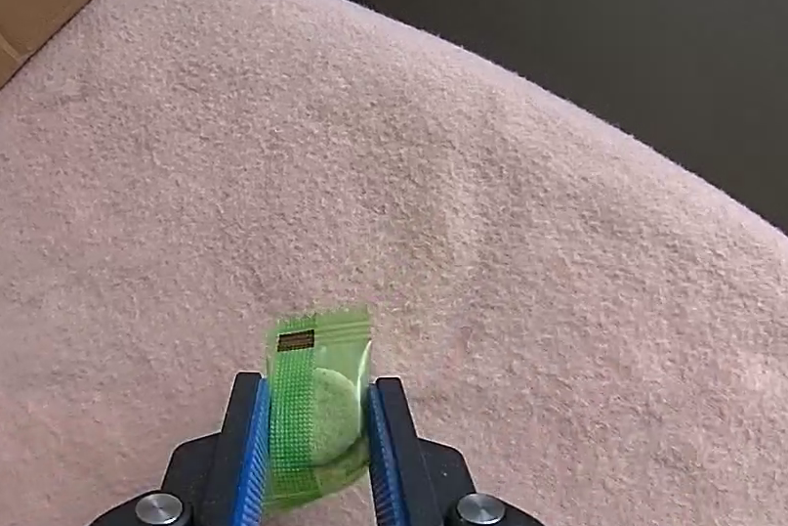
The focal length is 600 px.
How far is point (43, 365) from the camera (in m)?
0.178
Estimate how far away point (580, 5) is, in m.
0.628
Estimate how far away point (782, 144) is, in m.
0.551
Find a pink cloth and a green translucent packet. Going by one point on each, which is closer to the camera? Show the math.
Pink cloth: at (228, 151), depth ≈ 19.1 cm
Green translucent packet: at (319, 354), depth ≈ 12.8 cm
Depths: 12.8 < 19.1
Answer: green translucent packet
